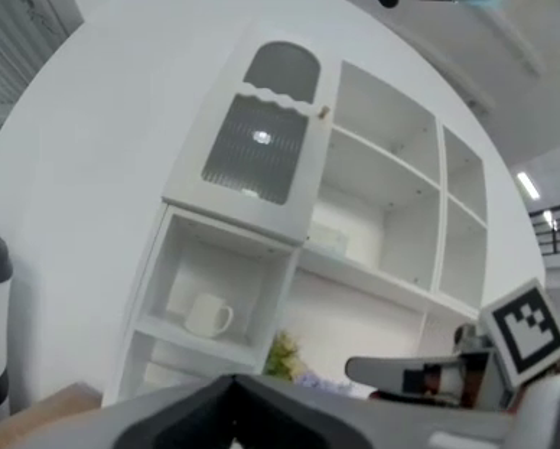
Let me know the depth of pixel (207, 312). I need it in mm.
~416 millimetres
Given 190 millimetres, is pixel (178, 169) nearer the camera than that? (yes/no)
no
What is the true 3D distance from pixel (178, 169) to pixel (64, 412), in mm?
~682 millimetres
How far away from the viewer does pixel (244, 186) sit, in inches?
~17.6 inches
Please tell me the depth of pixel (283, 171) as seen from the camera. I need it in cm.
~47.8 centimetres
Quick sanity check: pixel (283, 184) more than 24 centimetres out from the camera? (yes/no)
yes
